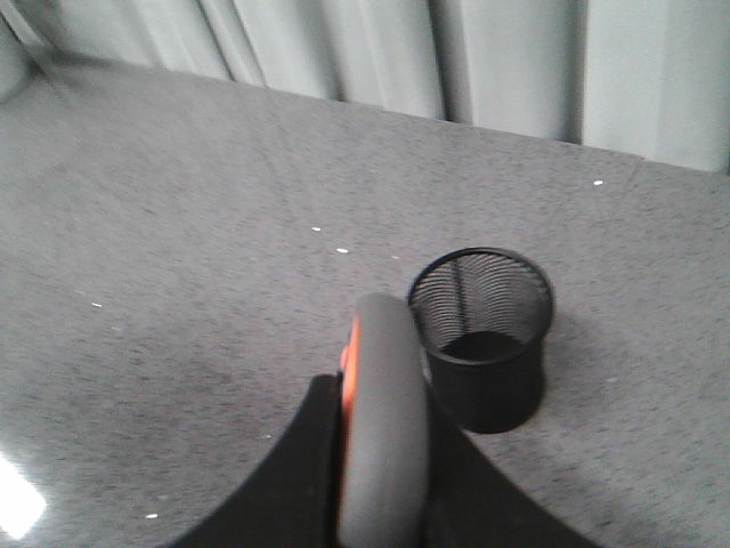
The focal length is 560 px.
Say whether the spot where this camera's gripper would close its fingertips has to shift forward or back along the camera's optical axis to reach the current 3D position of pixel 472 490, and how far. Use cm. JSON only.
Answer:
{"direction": "back", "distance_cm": 4.6}

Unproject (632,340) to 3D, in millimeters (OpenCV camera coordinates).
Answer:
(189, 57, 405)

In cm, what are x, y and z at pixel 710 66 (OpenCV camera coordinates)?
(27.0, -15.4, 44.6)

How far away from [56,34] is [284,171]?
2.123 ft

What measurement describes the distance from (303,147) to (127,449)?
0.37 m

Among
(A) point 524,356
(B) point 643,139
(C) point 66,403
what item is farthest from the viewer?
(B) point 643,139

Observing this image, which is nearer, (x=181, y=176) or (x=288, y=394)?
(x=288, y=394)

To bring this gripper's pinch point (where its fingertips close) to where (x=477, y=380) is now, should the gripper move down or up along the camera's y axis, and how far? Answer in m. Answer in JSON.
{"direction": "down", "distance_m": 0.039}

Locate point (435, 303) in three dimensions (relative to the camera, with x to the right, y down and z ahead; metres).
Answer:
(0.045, 0.028, 0.380)

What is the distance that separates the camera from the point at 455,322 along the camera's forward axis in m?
0.41

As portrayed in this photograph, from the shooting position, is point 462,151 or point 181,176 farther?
point 181,176

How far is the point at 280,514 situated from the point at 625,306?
1.354 ft

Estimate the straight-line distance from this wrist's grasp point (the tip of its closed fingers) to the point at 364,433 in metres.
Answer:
0.04

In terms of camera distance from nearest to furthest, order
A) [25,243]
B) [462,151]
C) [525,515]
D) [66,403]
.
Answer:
[525,515] < [66,403] < [462,151] < [25,243]

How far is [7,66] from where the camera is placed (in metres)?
0.92

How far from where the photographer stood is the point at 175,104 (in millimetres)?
788

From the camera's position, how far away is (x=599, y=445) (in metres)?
0.36

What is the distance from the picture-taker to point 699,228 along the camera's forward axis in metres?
0.46

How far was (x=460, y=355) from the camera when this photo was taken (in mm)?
414

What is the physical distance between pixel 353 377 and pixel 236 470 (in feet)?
1.14

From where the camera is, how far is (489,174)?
0.56 metres

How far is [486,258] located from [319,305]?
6.87 inches

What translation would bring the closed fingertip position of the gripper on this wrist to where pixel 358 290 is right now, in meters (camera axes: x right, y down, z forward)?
(-0.010, -0.007, 0.373)

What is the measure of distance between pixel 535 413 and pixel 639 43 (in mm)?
309

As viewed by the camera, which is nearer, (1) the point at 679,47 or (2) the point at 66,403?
(1) the point at 679,47

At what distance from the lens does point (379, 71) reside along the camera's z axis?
63.4 cm

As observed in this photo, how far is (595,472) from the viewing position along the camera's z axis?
35.1cm
